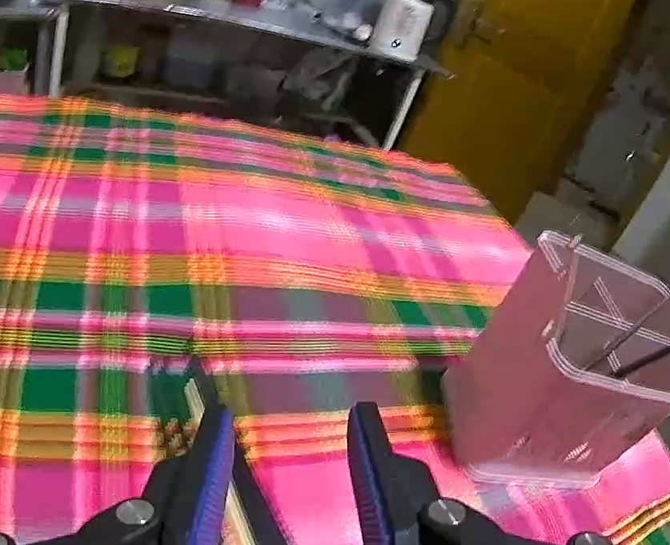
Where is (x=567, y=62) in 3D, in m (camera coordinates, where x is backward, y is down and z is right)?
(-1.639, -0.808, 0.914)

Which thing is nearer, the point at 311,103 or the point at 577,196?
the point at 311,103

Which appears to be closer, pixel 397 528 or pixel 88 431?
pixel 397 528

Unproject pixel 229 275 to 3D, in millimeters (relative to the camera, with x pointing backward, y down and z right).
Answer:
(-363, 2, -79)

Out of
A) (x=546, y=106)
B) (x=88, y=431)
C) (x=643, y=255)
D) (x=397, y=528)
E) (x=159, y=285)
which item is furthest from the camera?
(x=643, y=255)

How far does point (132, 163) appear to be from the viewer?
1.459 ft

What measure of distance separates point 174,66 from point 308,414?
1.387 metres

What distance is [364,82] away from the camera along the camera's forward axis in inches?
66.03

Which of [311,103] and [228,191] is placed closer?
[228,191]

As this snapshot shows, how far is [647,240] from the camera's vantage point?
2572 mm

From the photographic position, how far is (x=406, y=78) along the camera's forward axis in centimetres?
140.7

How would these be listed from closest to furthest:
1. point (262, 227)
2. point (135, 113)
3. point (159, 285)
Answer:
1. point (159, 285)
2. point (262, 227)
3. point (135, 113)

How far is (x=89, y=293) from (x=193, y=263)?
0.276 feet

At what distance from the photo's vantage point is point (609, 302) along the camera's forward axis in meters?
0.314

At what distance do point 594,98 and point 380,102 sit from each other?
7.403ft

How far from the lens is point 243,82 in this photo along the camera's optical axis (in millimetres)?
1499

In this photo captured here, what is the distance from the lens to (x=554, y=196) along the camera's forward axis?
3305 millimetres

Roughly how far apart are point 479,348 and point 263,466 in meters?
0.172

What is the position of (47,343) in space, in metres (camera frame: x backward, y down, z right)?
(-0.261, 0.042, -0.174)

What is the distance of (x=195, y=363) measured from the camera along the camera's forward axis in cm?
29.5

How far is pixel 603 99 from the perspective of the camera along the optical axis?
3.014 m

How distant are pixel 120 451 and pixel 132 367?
0.189ft

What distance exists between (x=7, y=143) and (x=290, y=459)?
1.329 feet
